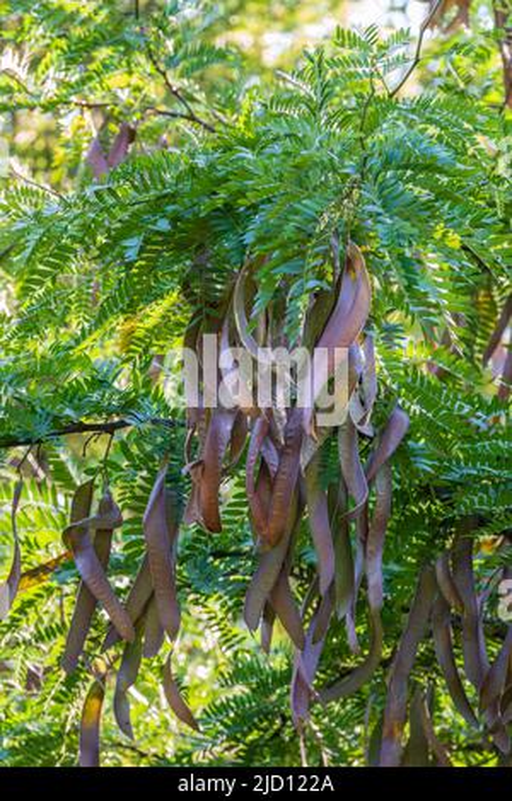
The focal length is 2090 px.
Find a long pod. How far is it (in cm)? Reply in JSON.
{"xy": [405, 670], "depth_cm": 143.3}
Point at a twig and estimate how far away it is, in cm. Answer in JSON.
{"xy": [176, 92], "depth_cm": 193.3}
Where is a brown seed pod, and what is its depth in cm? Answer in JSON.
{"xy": [162, 554], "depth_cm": 132.9}
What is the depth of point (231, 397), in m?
1.28
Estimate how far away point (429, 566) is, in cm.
145.2
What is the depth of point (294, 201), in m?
1.20
